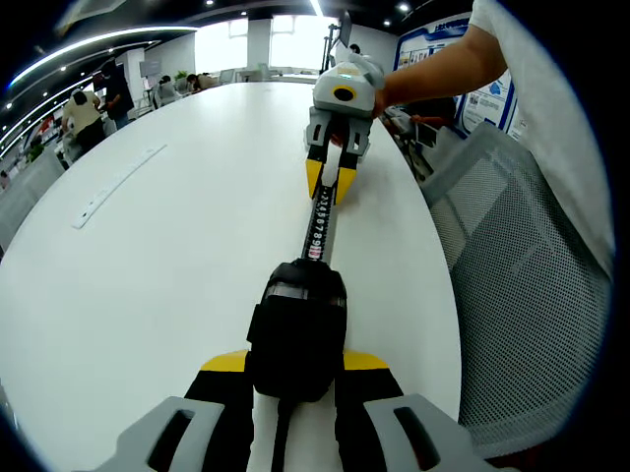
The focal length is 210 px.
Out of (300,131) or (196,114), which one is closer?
(300,131)

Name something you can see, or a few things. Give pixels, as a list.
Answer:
- long pale strip (116,184)

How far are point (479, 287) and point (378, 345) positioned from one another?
0.166 meters

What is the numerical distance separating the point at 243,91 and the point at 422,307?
1.263 metres

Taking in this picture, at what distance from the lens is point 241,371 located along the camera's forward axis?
0.083m

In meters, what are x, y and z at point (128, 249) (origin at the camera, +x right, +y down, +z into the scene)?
(-0.227, -0.001, 0.198)

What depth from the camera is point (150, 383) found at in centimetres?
11.5

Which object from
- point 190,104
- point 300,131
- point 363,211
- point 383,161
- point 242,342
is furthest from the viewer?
point 190,104

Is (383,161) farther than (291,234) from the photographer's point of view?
Yes

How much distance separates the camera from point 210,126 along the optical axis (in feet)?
1.532

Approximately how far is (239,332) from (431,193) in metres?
0.385

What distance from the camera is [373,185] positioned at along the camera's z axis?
12.56 inches

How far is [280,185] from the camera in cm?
29.3

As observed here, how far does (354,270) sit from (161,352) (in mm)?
205

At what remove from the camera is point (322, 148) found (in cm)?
24.8

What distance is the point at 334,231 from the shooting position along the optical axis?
0.242 m

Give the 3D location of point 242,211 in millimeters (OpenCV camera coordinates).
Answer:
(-78, -48, 251)

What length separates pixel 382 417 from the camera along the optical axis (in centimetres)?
5.0
